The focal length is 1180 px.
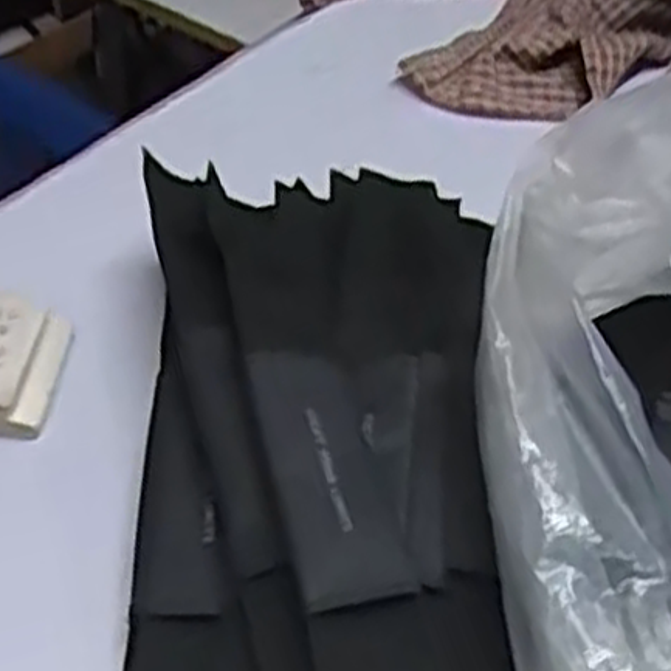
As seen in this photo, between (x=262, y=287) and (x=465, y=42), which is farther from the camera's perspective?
(x=465, y=42)

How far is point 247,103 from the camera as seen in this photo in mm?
642

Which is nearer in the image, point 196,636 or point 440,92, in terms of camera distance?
point 196,636

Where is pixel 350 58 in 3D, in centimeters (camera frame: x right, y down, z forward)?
(0.9, -15.6, 66.9)

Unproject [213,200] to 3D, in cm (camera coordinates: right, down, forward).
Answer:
(-5.1, -5.7, 50.4)

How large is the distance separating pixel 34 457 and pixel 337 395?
0.400ft

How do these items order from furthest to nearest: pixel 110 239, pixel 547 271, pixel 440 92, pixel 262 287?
1. pixel 440 92
2. pixel 110 239
3. pixel 262 287
4. pixel 547 271

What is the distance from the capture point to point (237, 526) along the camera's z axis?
396 mm

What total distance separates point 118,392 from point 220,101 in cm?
22.8

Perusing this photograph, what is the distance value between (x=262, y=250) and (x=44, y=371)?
98mm

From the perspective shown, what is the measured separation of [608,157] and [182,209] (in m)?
0.18

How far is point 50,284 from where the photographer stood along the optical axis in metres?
0.57

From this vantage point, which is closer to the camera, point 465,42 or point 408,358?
point 408,358

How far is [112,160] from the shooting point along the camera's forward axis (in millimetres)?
592

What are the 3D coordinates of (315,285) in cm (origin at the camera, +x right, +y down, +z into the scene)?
(-0.8, -2.0, 47.0)

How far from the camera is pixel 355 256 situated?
0.49 meters

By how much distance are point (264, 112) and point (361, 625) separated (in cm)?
36.1

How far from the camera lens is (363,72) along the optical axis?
0.67 m

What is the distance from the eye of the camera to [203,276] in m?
0.46

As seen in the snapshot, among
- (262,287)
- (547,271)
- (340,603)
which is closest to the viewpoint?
(340,603)

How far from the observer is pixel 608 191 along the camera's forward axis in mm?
421

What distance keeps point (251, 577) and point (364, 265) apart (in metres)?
0.15

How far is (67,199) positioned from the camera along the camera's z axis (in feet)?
1.86
